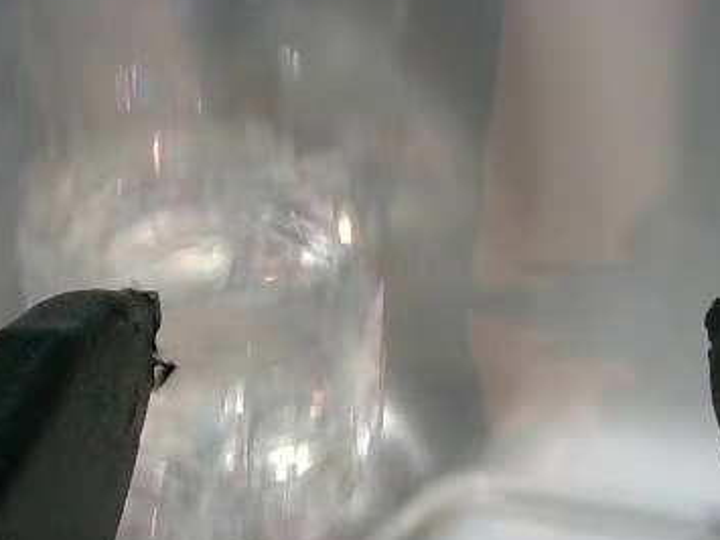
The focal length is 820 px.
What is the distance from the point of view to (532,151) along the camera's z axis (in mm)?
141

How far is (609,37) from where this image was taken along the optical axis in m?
0.13

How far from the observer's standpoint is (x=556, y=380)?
0.16 metres

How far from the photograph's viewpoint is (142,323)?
9.6 centimetres

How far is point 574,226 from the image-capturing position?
0.478 feet

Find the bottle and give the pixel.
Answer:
(211,161)

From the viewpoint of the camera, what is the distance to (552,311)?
15.3 cm

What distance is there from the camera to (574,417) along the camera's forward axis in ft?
0.51

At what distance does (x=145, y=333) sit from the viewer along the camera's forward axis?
9.7 centimetres
